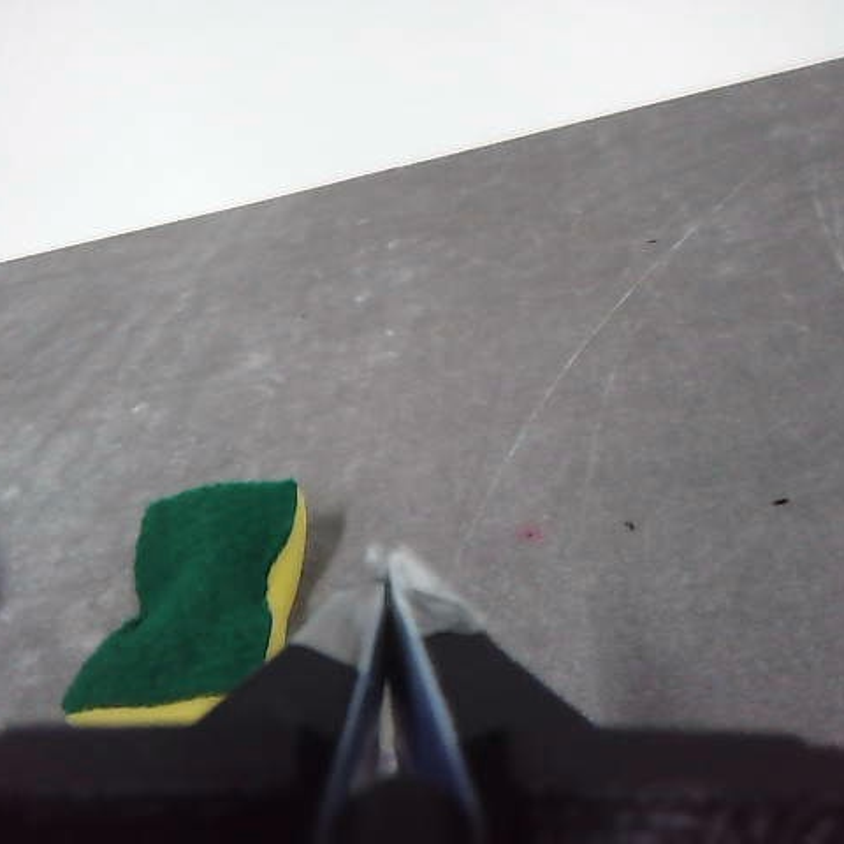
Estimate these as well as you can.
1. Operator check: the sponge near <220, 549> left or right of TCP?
left
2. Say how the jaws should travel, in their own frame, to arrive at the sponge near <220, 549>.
left: 2.4 in, down: 3.1 in and forward: 5.5 in
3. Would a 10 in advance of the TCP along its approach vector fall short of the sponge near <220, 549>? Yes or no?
no
